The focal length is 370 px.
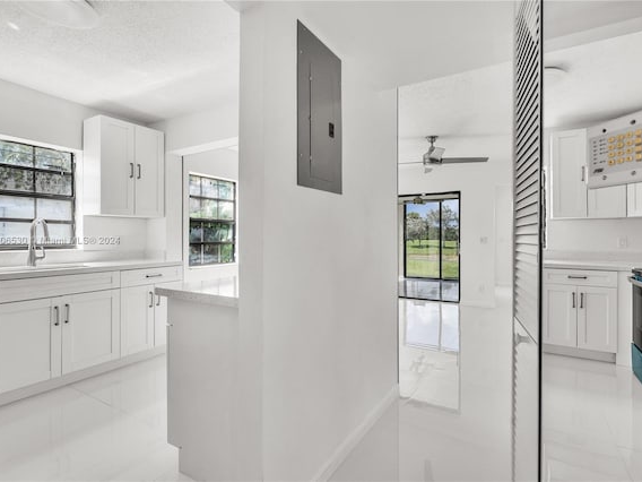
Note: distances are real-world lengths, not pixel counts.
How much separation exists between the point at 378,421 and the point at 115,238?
332 centimetres

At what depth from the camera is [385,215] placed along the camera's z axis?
2.60m

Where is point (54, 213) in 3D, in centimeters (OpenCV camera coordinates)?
(-258, -27, 368)

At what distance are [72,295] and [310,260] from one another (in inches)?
98.6

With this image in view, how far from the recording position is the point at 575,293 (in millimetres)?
3505

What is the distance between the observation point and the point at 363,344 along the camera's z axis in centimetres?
226

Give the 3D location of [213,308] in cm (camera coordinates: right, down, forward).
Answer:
(-51, 32, 176)

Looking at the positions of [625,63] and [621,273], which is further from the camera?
[621,273]

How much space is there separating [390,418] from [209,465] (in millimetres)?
1183

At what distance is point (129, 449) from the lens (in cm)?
214

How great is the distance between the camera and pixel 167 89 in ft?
10.9

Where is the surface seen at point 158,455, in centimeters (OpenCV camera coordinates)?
(-90, 119, 208)

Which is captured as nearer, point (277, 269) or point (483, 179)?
point (277, 269)

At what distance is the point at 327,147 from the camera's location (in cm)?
184

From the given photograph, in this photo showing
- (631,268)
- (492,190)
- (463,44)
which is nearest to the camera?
(463,44)

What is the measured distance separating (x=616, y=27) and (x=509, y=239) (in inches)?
285

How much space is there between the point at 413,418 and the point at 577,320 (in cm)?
225

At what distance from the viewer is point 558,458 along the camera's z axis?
6.45ft

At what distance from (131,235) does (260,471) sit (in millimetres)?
3490

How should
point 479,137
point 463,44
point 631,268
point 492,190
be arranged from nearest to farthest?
point 463,44
point 631,268
point 479,137
point 492,190

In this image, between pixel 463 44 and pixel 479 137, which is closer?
pixel 463 44

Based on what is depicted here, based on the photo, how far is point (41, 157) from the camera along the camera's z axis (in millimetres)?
3586

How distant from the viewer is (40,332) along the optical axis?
2955mm
